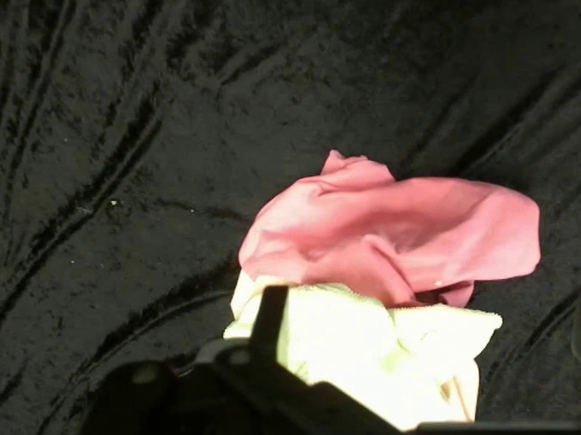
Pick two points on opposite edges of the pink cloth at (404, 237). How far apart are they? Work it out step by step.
Real size ≈ 24.4 cm
Endpoints: (263, 208), (535, 265)
Size in the image = √((535 − 263)² + (265 − 208)²) = 278 px
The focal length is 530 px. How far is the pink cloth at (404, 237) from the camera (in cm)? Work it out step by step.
Depth = focal length × real size / size in the image = 530 × 24.4 / 278 = 46.5 cm
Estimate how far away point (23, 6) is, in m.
0.460
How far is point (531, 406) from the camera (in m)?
0.607
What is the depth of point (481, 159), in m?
0.507
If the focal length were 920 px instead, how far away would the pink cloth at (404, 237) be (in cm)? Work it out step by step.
Depth = focal length × real size / size in the image = 920 × 24.4 / 278 = 80.7 cm
